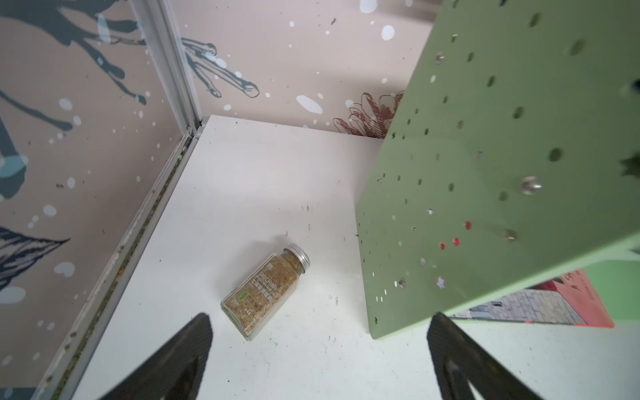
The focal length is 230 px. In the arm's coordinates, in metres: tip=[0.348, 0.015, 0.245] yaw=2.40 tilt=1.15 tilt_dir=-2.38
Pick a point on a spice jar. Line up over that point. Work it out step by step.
Spice jar: pixel (254, 302)
Going straight down, the gripper lands at: (290, 368)
Offset right in the image ≈ -0.048 m
Offset up in the image ≈ 0.057 m
Image right, in the arm's axes = (cos(yaw), sin(yaw)) = (cos(2.40), sin(2.40)) = (-0.737, 0.675)
Image up, in the arm's axes = (-sin(yaw), cos(yaw)) = (-0.675, -0.737)
Move = offset right × image right + offset up × image up = -0.048 × (-0.737, 0.675) + 0.057 × (-0.675, -0.737) = (-0.003, -0.074) m
New position = tip + move = (0.348, 0.015) + (-0.003, -0.074) = (0.345, -0.059) m
Distance to move = √((-0.003)² + (-0.074)²) = 0.074 m
Lined up already (within 0.02 m)? 0.074 ≥ 0.02, so no
